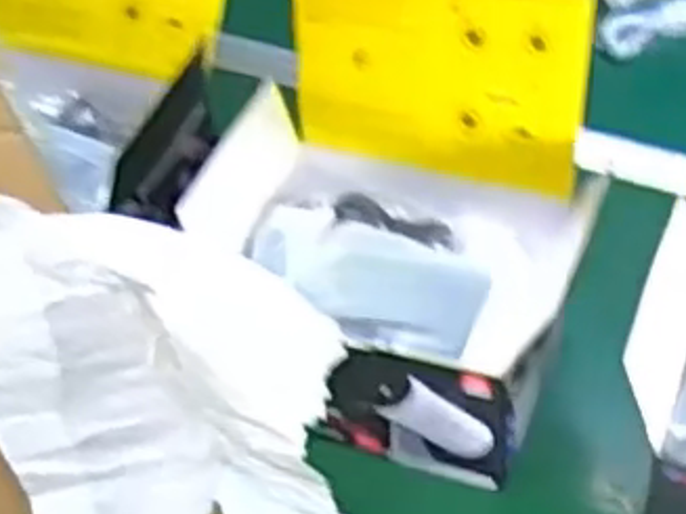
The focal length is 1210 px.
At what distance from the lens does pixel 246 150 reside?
79.0 cm

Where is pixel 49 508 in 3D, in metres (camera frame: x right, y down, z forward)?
(-0.148, 0.128, 0.621)

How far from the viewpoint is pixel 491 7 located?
0.735 meters

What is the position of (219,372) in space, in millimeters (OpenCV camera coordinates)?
(-54, 51, 533)

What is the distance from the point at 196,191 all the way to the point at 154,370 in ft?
0.702

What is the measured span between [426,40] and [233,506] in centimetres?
33.1

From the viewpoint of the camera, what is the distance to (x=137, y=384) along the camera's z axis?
1.890ft

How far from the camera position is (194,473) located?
607mm

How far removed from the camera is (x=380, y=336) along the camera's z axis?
2.592ft

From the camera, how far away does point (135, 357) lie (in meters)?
0.561

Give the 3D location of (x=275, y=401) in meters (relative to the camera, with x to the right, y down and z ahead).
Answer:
(-0.029, 0.064, 0.536)

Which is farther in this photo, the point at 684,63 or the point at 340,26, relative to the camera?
the point at 684,63

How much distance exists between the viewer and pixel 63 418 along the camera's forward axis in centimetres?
57.7

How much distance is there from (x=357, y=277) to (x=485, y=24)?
186 millimetres

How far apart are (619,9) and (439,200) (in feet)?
1.146

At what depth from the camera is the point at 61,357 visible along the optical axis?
545 millimetres

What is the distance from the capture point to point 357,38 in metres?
0.789

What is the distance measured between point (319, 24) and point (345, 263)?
0.157m

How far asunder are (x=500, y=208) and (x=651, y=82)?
0.297 metres
